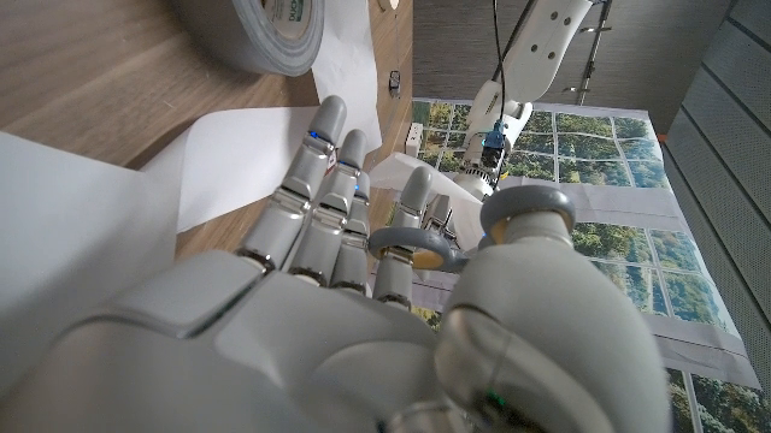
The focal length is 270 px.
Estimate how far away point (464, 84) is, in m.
1.896
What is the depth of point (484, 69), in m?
1.816
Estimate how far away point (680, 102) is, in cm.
171.0
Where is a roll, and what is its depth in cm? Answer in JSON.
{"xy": [260, 34], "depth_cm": 18.6}
